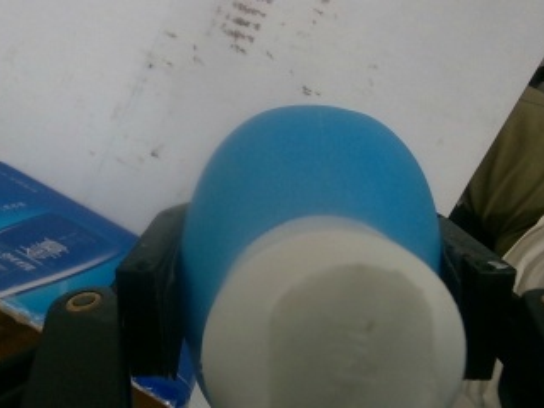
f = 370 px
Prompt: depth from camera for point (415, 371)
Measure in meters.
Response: about 0.061 metres

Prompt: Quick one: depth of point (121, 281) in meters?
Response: about 0.073 metres

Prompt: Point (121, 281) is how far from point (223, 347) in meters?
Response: about 0.027 metres

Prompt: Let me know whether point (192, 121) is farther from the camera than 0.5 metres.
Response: no

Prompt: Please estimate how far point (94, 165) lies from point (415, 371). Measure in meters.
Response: about 0.333 metres

